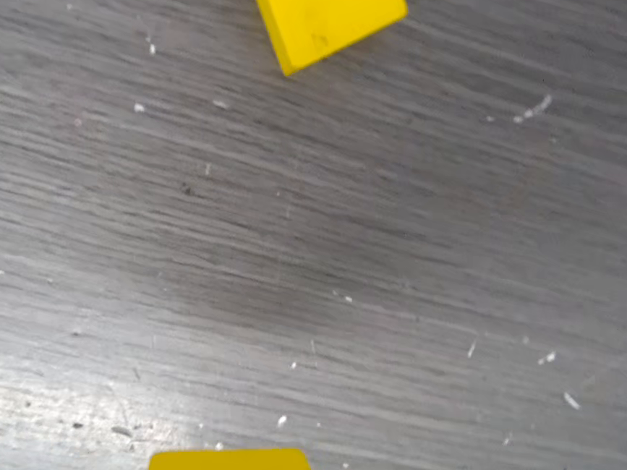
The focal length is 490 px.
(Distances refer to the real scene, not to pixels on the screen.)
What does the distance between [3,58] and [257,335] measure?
0.319ft

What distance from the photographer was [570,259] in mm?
159

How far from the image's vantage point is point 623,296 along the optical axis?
16.5cm

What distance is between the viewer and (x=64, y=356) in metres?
0.130

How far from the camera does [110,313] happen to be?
13.1 cm

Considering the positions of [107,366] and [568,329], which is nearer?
[107,366]

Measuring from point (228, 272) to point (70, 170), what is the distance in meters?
0.050

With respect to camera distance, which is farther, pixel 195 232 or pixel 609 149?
pixel 609 149

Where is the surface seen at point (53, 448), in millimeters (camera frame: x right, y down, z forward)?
(-79, 60, 134)

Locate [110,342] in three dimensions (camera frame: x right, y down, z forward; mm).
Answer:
(-60, 29, 133)

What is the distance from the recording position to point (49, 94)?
0.387 feet

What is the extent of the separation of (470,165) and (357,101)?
0.121ft

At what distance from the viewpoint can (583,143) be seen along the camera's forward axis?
0.500ft

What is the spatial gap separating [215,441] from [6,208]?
0.088 m

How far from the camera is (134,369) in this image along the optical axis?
135 millimetres

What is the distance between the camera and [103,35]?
11.9 cm

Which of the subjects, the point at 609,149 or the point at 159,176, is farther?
the point at 609,149

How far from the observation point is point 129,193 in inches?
4.99

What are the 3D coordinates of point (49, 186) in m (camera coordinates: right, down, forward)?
(-0.072, -0.012, 0.122)

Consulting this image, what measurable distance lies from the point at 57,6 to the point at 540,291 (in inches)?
6.10

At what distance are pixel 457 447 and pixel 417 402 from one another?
0.021m
